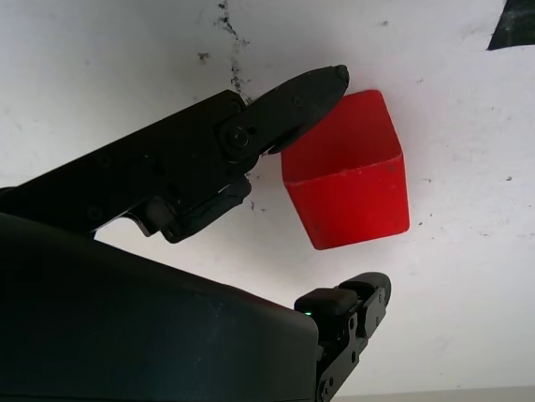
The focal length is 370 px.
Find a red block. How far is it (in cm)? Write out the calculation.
Location: (344, 178)
Edges: (286, 186), (402, 157)
Apparent size = √((402 − 286)² + (186 − 157)²) = 120 px
Physical size ≈ 4.3 cm
Distance = focal length × physical size ÷ apparent size = 370 × 4.3 ÷ 120 = 13.3 cm
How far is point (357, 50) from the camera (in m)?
0.145
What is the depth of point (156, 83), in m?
0.157
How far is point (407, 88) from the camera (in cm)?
15.8
